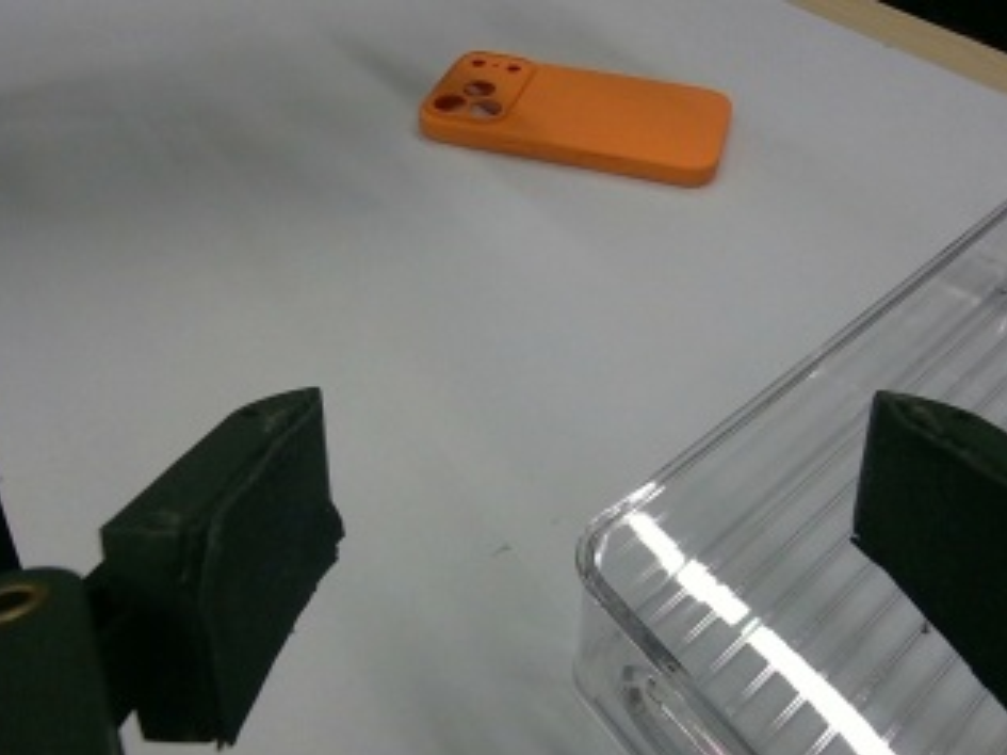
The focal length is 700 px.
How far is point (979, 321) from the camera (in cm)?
27.1
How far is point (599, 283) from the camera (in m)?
0.285
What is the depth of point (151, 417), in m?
0.243
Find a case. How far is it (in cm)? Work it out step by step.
Location: (593, 113)
Edge pixels: (432, 92), (725, 143)
Apparent size = sqrt((725 - 432)^2 + (143 - 92)^2) = 297 px
Actual size: about 14.9 cm
Depth = focal length * actual size / apparent size = 700 * 14.9 / 297 = 35.1 cm
